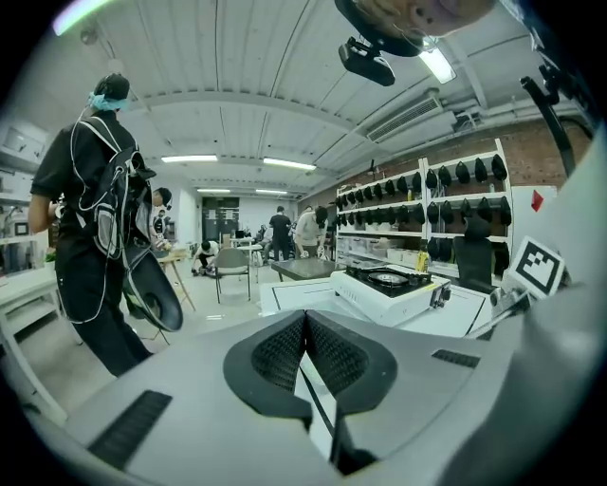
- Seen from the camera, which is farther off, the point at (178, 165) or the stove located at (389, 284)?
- The point at (178, 165)
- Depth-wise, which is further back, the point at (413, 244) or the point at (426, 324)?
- The point at (413, 244)
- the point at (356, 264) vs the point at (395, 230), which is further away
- The point at (356, 264)
